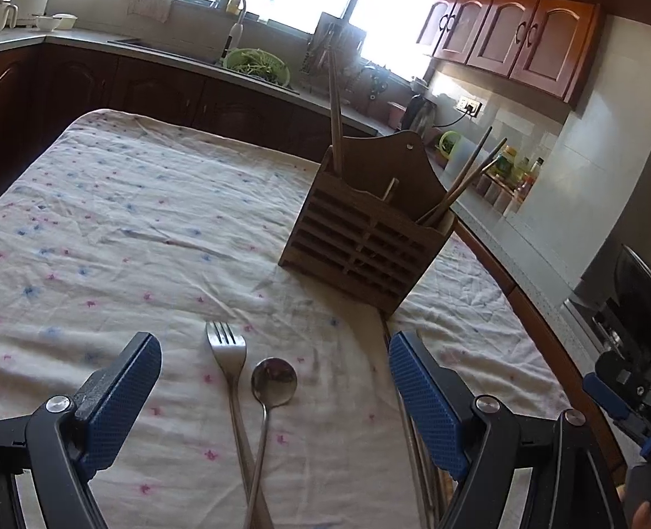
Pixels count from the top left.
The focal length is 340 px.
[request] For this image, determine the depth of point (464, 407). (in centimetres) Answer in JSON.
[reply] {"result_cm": 8.2}
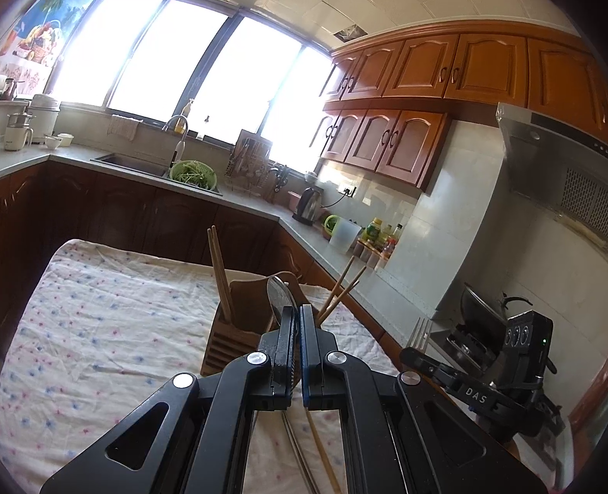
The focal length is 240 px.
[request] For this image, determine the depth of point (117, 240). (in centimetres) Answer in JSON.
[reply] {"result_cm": 99.6}
